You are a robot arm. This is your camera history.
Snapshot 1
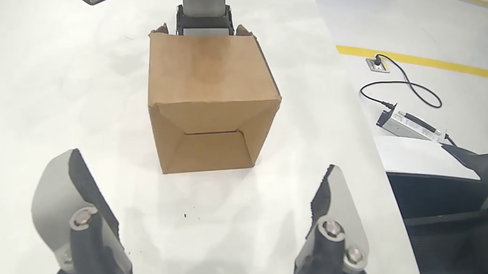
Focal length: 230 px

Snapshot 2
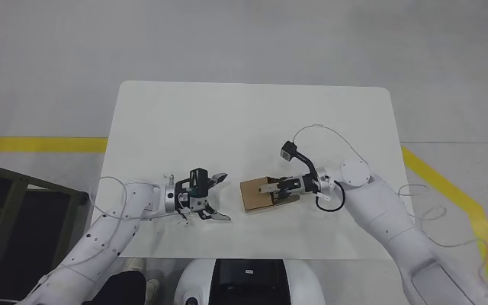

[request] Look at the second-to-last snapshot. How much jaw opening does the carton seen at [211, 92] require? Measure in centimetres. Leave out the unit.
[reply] 8.0
